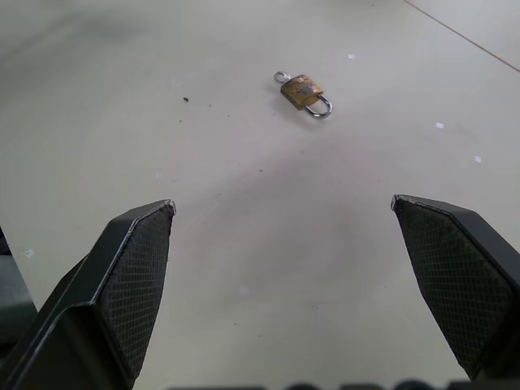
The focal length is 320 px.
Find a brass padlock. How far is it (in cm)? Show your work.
Location: (301, 89)
Edge pixels: (292, 104), (313, 82)
Size in the image = √((313 − 292)² + (104 − 82)²) = 30 px
Actual size ≈ 2.1 cm
Depth = focal length × actual size / size in the image = 320 × 2.1 / 30 = 22.4 cm
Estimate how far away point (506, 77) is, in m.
0.220
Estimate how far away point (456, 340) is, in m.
0.072
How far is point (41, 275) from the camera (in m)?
0.170
